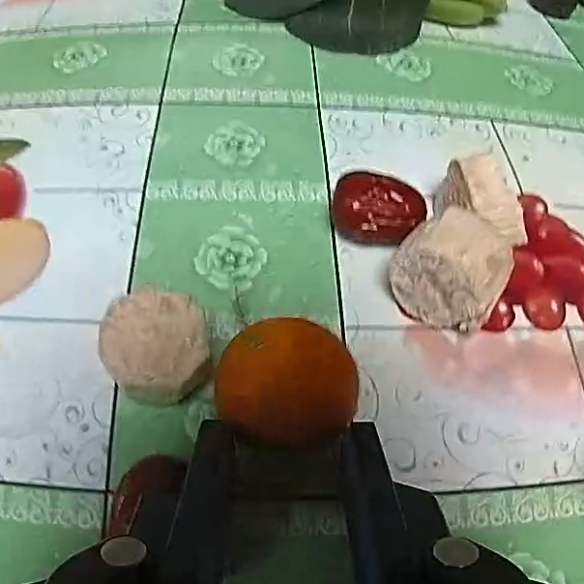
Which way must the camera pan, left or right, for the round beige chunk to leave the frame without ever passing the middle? right
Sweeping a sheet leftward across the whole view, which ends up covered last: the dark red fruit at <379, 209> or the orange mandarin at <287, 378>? the orange mandarin
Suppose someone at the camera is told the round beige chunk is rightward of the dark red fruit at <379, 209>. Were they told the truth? no
